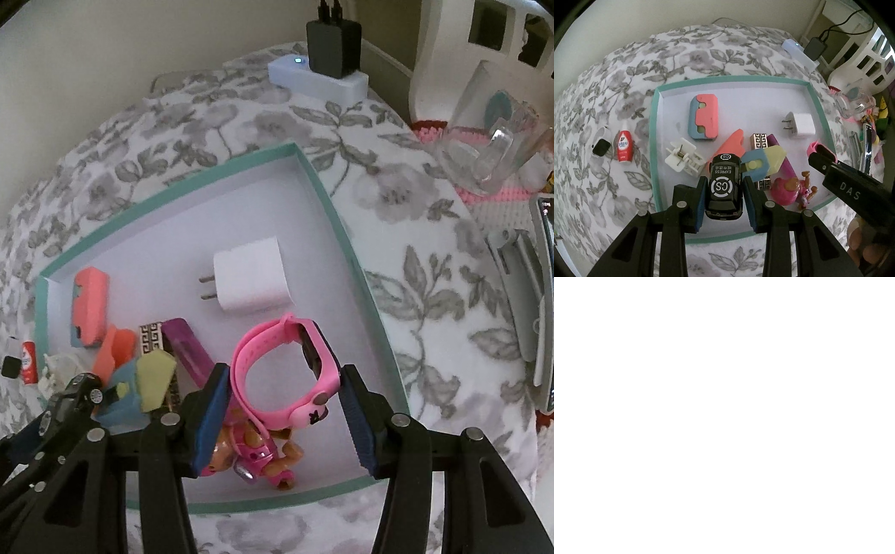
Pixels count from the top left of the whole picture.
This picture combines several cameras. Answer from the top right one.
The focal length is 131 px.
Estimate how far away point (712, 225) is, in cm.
16.3
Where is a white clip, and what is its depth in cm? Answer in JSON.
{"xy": [684, 158], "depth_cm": 13.9}
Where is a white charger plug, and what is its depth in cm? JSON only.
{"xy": [801, 126], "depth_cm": 17.9}
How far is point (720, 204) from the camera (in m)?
0.10
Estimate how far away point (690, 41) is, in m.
0.25
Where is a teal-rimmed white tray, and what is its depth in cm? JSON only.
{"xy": [656, 132], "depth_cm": 17.6}
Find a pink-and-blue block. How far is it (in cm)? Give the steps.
Position in the image: (703, 117)
Edge pixels: (688, 117), (718, 117)
Size in the image = 718 - 688 = 30 px
Physical size ≈ 4.2 cm
Distance = focal length · physical size / size in the image = 131 · 4.2 / 30 = 18.3 cm
